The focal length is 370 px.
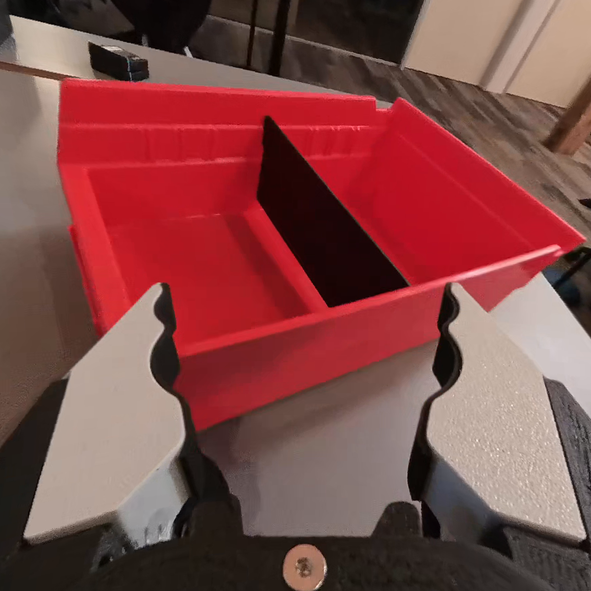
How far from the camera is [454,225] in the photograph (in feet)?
1.049

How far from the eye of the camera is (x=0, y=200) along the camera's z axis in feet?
0.977

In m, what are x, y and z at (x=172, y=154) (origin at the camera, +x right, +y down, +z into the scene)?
(-0.090, -0.103, 0.284)

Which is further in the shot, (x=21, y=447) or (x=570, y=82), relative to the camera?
(x=570, y=82)

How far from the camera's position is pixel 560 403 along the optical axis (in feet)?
0.253

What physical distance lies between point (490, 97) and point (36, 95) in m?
4.420

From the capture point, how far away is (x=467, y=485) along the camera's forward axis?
0.201 feet

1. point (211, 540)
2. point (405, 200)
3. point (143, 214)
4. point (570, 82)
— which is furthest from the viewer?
point (570, 82)

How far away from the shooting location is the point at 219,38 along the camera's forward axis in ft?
9.603

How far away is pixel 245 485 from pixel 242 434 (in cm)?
2.8

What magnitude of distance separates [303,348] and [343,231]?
10.7 centimetres

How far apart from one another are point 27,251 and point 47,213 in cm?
4.5

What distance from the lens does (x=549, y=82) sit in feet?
13.031

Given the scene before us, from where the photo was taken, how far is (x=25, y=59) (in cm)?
46.4

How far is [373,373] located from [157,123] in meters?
0.231

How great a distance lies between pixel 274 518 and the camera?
0.184 m

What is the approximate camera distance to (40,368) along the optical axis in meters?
0.214

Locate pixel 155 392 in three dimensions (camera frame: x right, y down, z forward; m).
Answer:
(-0.031, 0.022, 0.083)

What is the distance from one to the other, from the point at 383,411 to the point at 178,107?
25.1 cm

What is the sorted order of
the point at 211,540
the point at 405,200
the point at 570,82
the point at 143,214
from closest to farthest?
the point at 211,540
the point at 143,214
the point at 405,200
the point at 570,82

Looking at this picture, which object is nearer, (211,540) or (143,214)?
(211,540)

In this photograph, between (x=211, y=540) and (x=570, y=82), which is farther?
(x=570, y=82)

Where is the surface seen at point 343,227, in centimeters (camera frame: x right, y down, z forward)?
(3.2, -4.3, 24.1)
